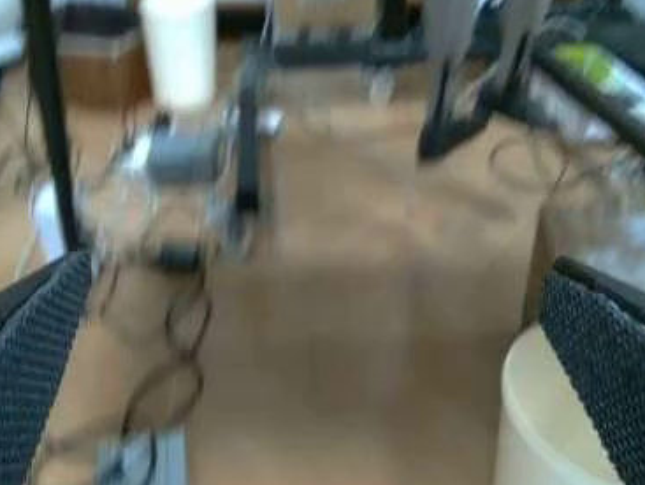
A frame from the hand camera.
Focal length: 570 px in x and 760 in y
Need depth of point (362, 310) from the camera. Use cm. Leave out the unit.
117.1
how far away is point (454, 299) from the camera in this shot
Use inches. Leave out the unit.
47.2
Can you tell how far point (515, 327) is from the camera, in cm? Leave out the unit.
113.6
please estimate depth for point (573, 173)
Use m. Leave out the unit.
1.574
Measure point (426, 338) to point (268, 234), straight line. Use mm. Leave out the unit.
444
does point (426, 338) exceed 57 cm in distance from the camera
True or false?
true
